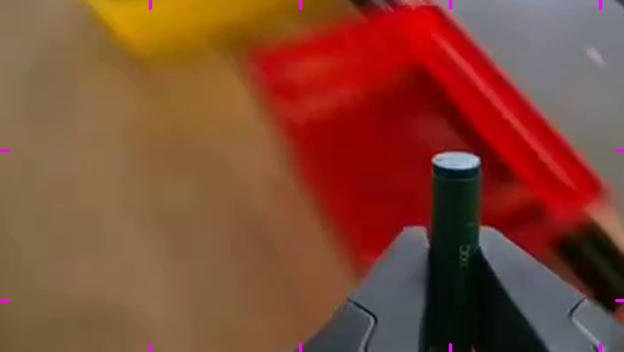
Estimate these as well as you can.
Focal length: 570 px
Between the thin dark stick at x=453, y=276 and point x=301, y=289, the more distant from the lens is point x=301, y=289.
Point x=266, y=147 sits 33 centimetres from the camera.
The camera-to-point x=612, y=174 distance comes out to 131 centimetres.
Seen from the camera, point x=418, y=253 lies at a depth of 9 centimetres.
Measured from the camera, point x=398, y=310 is 7 centimetres away.
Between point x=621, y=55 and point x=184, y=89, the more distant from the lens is point x=621, y=55.
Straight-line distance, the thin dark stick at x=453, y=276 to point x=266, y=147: 24 centimetres.
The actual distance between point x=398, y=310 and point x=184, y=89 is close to 30 centimetres.
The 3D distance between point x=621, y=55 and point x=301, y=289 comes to 160 centimetres.
